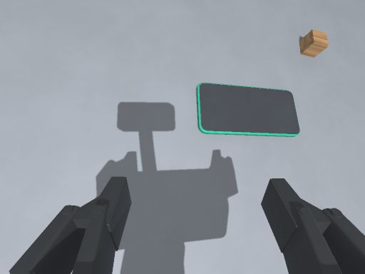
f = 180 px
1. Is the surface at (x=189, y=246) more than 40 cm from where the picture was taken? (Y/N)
N
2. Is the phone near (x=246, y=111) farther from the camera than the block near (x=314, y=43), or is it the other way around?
the block
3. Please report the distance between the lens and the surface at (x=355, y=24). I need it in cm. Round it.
35 cm
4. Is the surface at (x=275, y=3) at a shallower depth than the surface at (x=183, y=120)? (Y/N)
N
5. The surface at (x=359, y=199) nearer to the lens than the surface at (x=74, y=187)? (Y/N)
N
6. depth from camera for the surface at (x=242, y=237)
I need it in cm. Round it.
20 cm
